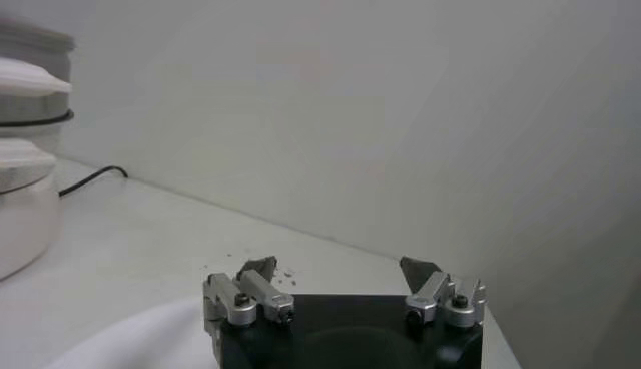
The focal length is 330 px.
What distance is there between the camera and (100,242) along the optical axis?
405mm

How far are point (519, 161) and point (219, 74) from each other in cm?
50.0

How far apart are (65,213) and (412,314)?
50.1cm

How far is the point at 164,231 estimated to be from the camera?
471 millimetres

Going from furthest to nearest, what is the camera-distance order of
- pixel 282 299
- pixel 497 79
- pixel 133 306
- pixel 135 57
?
pixel 135 57 → pixel 497 79 → pixel 133 306 → pixel 282 299

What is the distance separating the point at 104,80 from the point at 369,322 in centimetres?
67.6

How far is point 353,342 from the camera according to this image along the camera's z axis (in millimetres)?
130

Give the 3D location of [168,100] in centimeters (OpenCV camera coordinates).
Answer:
(-27.7, -15.2, 58.1)

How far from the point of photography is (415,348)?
5.04 inches

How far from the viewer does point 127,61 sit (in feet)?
1.921

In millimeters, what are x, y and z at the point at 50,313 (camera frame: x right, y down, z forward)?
(-238, 110, 283)

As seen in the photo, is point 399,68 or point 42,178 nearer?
point 42,178

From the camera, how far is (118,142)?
0.620 m

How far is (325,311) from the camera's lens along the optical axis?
0.503 ft

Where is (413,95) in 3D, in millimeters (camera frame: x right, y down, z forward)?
(136, -137, 500)

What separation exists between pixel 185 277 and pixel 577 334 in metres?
0.623

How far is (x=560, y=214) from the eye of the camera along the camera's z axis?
50.1 centimetres

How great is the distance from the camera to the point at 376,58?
498 millimetres

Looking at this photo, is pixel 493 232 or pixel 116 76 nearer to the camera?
pixel 493 232

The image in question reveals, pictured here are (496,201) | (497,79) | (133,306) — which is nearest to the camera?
(133,306)

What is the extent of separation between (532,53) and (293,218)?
0.441 meters

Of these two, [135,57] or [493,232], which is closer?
[493,232]
